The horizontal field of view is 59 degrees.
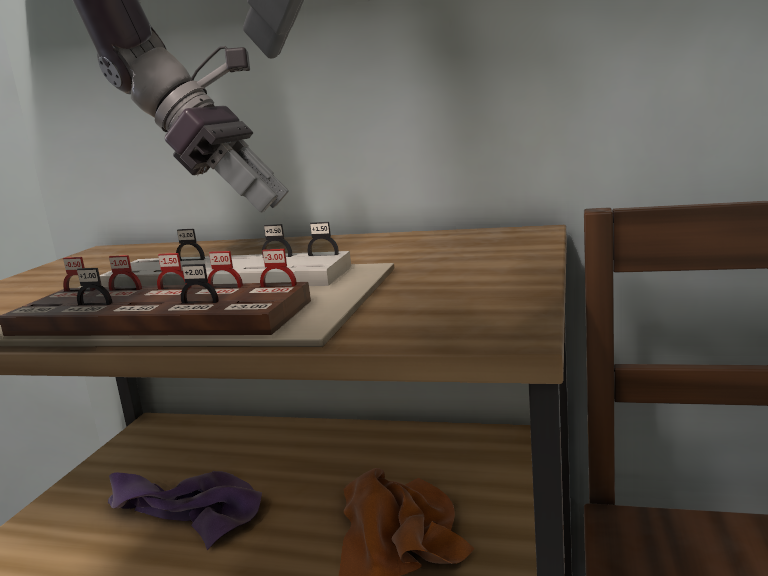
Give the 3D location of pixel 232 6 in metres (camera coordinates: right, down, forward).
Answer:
(-0.228, -0.424, 1.027)

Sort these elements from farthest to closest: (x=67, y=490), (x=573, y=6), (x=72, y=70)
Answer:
1. (x=72, y=70)
2. (x=67, y=490)
3. (x=573, y=6)

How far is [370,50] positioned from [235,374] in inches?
23.13

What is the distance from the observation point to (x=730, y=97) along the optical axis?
0.894 meters

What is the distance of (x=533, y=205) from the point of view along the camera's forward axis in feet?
3.275

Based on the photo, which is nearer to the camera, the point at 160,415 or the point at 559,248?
the point at 559,248

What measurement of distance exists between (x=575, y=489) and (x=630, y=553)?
272 millimetres

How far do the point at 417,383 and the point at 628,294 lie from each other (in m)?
0.362

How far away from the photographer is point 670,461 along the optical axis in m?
1.058

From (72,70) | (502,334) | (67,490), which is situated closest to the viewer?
(502,334)

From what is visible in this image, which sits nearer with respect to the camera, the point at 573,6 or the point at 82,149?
the point at 573,6

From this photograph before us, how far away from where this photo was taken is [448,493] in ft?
3.018

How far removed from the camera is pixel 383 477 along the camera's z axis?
3.012 ft

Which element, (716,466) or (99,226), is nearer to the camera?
(716,466)

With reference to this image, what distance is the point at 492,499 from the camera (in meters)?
0.897

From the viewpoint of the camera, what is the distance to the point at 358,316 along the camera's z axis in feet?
2.174

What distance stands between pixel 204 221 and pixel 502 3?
0.581m

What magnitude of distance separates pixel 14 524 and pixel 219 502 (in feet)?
0.955

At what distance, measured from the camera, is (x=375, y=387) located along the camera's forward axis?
45.37 inches

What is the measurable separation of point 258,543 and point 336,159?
1.847 ft

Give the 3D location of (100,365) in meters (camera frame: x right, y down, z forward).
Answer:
(-0.265, 0.073, 0.637)

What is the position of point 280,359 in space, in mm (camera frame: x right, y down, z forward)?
(-89, 61, 585)

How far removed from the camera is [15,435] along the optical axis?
1398 mm
